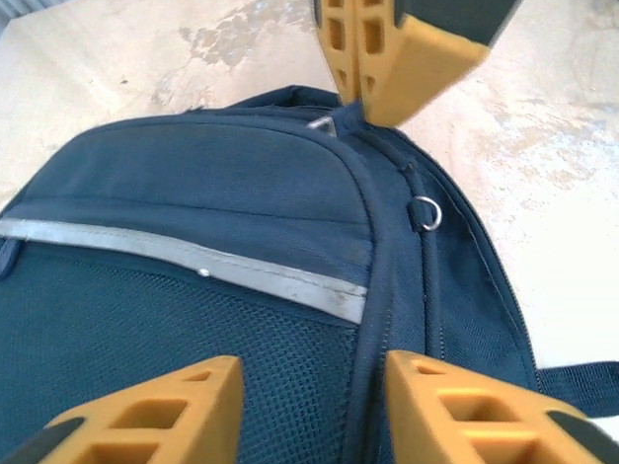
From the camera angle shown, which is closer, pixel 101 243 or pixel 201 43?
pixel 101 243

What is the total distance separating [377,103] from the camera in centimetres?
12.6

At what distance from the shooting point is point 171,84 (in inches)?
15.39

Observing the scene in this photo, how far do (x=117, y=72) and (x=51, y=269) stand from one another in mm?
338

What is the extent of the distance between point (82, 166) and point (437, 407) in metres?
0.19

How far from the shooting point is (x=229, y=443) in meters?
0.08

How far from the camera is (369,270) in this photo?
0.352 feet

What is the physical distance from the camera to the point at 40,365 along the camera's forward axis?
0.15 m

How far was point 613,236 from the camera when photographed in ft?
0.71

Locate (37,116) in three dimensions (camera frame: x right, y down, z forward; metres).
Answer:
(-0.311, -0.131, 0.431)

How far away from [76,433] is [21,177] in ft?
1.40

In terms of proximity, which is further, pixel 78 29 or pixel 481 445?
pixel 78 29

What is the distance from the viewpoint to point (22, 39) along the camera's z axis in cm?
53.1

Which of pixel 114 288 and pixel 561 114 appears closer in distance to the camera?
pixel 114 288

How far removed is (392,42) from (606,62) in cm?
25.1

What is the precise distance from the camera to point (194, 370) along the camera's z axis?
3.25 inches

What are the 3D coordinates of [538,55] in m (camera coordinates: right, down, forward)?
(0.172, -0.132, 0.286)

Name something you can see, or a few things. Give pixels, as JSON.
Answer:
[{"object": "silver D-ring", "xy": [425, 212]}, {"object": "bag", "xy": [193, 193]}]
